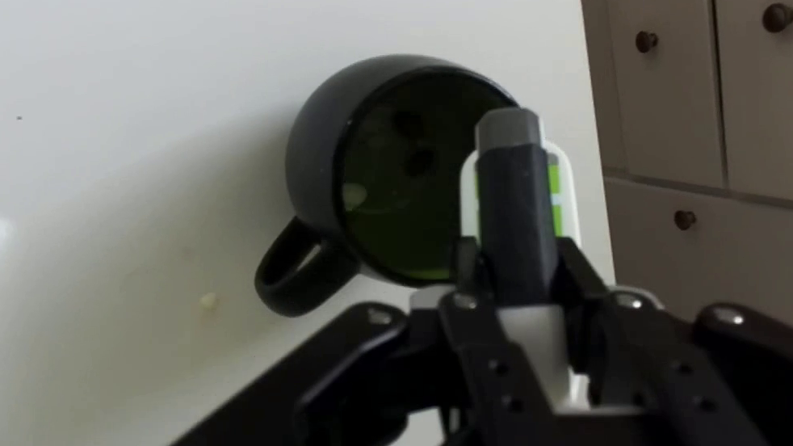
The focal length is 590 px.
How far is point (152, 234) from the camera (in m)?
0.302
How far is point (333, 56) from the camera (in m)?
0.316
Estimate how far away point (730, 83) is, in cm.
70.4
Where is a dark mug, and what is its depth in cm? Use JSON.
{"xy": [381, 145], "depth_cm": 31.3}
